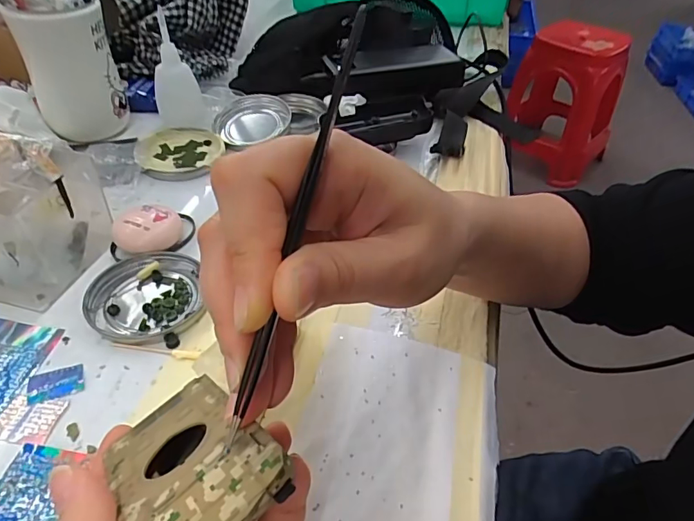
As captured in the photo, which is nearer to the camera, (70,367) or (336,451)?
(336,451)

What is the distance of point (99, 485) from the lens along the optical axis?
0.144m

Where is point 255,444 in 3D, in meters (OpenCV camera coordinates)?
(-0.028, 0.055, 0.142)

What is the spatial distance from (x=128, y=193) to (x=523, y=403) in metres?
1.035

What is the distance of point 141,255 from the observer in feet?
1.151

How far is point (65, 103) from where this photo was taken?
46.0cm

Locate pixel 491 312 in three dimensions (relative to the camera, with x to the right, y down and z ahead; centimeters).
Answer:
(9.9, 3.5, 32.4)

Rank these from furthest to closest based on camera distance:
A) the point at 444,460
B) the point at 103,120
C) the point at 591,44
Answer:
the point at 591,44 > the point at 103,120 > the point at 444,460

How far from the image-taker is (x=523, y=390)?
116.2 cm

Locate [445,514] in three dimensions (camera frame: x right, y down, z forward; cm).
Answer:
(4.9, 12.6, 23.1)

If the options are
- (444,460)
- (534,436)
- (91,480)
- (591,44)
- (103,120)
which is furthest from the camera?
(591,44)

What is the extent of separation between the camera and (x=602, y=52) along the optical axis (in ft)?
5.520

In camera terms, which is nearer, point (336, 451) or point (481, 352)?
point (336, 451)

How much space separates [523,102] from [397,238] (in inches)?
81.91

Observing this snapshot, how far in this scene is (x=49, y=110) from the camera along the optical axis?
1.514ft

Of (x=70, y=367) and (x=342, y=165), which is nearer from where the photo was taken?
(x=342, y=165)

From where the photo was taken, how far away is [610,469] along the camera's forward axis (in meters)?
0.400

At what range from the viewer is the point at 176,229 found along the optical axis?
14.54 inches

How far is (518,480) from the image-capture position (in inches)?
16.15

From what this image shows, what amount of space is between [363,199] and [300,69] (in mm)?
437

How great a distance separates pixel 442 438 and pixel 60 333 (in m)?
0.245

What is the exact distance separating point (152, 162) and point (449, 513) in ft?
1.268

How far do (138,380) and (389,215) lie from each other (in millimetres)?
202
